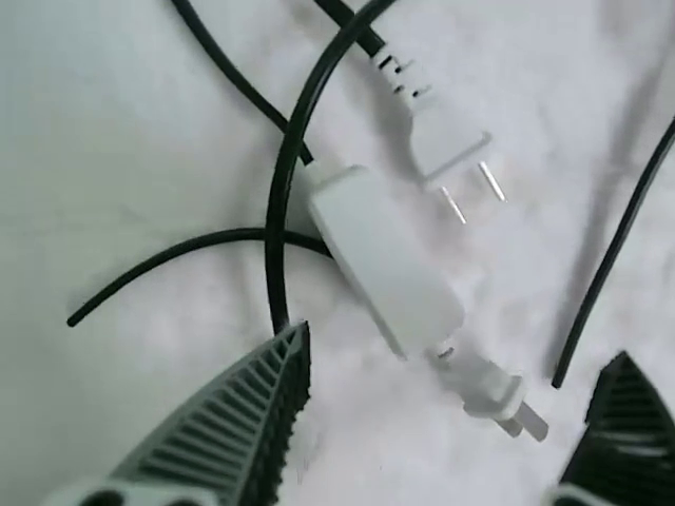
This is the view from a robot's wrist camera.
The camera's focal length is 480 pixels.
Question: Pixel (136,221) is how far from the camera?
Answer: 14.4 centimeters

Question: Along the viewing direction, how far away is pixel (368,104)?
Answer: 12.8 centimeters

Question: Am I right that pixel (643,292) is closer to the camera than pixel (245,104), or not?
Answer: no

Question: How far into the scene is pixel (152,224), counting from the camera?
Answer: 14.4 centimeters

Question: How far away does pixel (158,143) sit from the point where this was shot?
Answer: 13.4 centimeters

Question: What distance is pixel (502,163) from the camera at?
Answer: 13.4 centimeters

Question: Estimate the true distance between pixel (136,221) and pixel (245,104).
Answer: 4.9 centimeters

